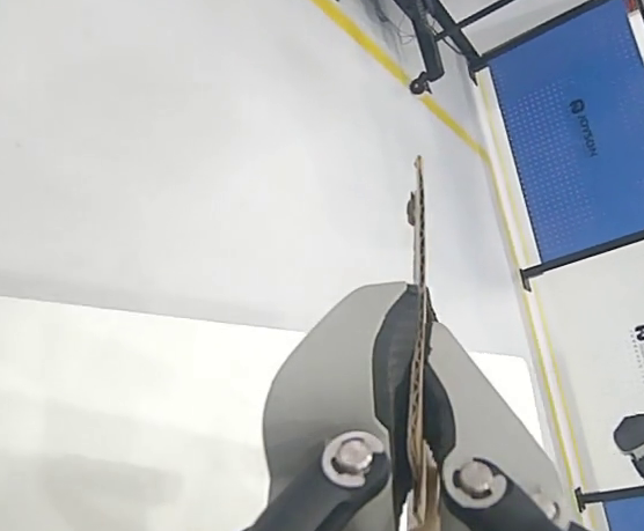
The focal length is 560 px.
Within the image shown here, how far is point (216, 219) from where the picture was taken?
136.5cm

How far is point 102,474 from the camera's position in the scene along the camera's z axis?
29.1 centimetres

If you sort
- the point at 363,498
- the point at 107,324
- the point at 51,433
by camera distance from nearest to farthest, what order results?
the point at 363,498 < the point at 51,433 < the point at 107,324

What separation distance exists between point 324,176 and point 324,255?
11.48 inches

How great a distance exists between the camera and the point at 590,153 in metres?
3.322

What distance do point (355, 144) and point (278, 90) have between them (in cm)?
40.1

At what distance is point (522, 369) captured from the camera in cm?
92.3

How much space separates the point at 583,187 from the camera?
3.316m

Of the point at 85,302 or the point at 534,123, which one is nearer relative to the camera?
the point at 85,302

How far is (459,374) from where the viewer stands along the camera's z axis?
110 millimetres

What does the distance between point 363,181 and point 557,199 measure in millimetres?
1933

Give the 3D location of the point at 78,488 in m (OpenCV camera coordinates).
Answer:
(-0.119, 0.109, 0.278)

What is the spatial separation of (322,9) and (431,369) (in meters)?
2.326

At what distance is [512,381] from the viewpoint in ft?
2.846

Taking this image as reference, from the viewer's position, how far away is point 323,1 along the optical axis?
2.241 m

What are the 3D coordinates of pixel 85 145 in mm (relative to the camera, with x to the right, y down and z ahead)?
(-440, -223, 1151)

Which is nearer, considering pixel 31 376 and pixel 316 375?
pixel 316 375

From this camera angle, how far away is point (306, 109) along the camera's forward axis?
1868 millimetres

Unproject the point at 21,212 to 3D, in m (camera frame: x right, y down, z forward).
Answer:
(-0.486, -0.084, 0.999)

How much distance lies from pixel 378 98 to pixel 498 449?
95.13 inches

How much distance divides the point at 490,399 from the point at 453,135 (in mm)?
3190

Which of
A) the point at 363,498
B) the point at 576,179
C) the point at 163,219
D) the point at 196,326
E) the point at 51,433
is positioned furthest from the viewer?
the point at 576,179

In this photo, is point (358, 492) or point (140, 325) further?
point (140, 325)
